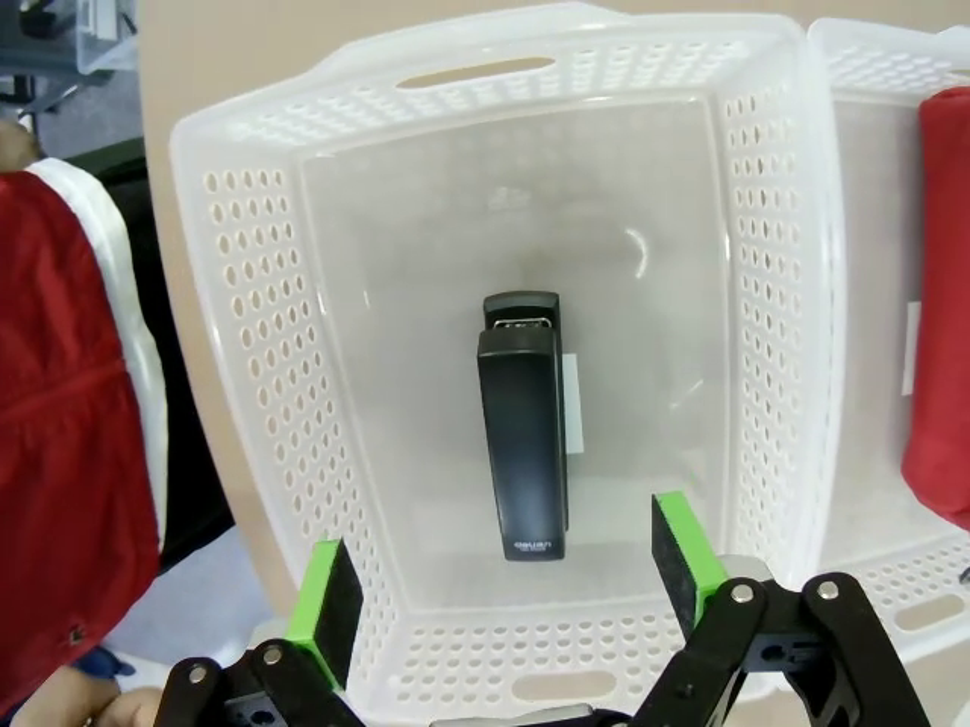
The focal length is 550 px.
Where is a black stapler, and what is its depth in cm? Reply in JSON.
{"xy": [525, 439], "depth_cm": 20.5}
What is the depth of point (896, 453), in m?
0.241
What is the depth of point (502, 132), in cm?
21.4
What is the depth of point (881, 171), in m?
0.197
